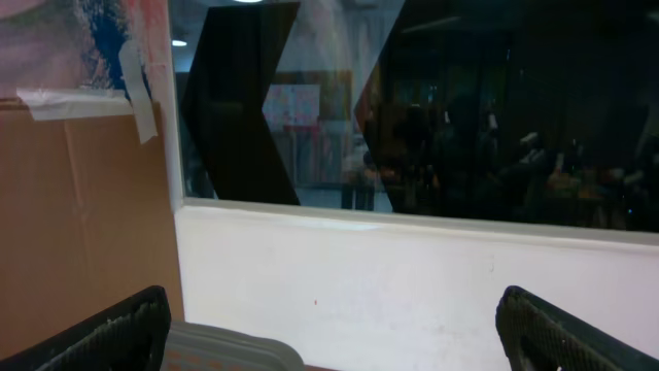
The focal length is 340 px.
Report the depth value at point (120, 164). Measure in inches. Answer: That's 25.1 in.
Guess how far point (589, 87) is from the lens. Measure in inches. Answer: The camera is 22.9 in from point (589, 87).
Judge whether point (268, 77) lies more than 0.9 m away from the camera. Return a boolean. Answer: false
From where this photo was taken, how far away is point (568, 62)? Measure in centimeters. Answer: The camera is 58.1 cm from point (568, 62).
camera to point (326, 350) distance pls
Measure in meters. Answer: It's about 0.777 m away.
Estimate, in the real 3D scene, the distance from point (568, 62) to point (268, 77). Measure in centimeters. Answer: Roughly 56.7 cm in a straight line.
